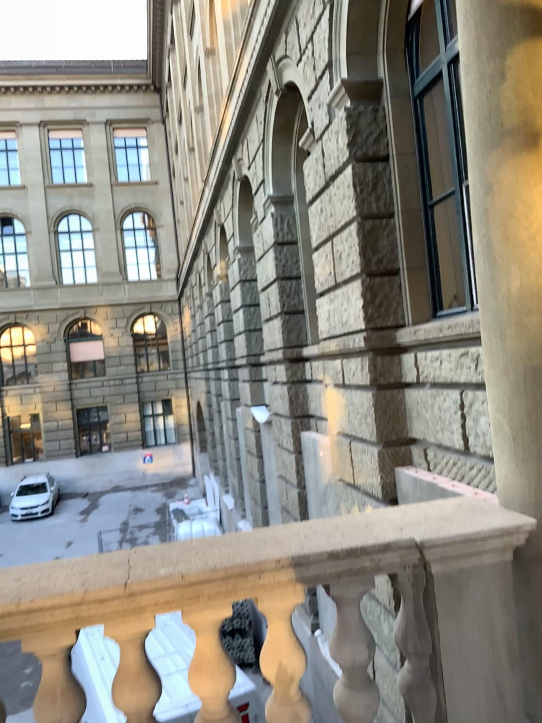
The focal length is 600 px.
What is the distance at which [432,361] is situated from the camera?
4.52 metres

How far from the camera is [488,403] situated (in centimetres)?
212

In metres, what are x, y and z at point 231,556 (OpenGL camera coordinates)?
(-0.11, -0.60, -1.77)

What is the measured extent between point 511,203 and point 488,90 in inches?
16.1

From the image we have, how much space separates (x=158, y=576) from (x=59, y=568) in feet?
0.97

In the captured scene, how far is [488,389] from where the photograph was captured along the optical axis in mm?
2105

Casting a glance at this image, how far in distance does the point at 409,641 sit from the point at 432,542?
369mm

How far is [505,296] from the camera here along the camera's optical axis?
78.9 inches

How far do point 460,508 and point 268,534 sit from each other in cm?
65

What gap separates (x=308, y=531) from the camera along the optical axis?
189 cm

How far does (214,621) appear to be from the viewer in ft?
5.97

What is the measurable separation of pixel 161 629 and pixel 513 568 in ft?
3.87

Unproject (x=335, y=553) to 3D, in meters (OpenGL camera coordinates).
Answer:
(0.20, -0.60, -1.80)

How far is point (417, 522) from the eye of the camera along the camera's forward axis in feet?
6.26

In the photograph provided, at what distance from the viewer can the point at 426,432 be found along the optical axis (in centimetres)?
464

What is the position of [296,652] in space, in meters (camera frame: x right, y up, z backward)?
(0.08, -0.92, -1.86)

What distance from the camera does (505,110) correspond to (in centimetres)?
199

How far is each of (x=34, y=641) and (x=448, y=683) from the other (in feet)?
4.14
